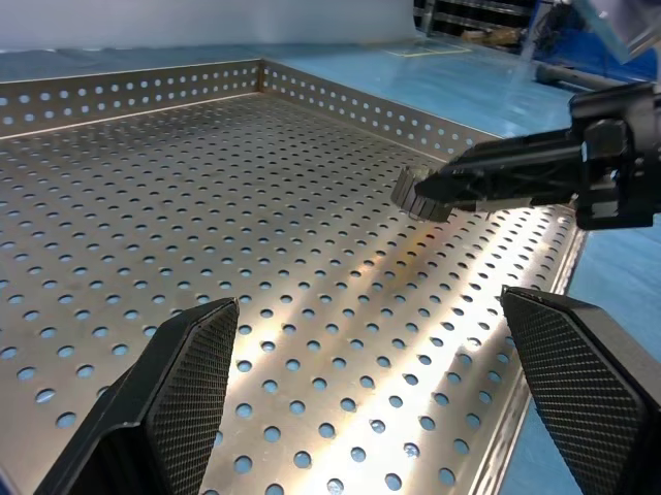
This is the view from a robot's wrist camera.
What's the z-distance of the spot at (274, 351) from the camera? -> ~18.6cm
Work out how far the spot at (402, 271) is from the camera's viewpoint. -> ~24.9cm
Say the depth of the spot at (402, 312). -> ~21.9cm
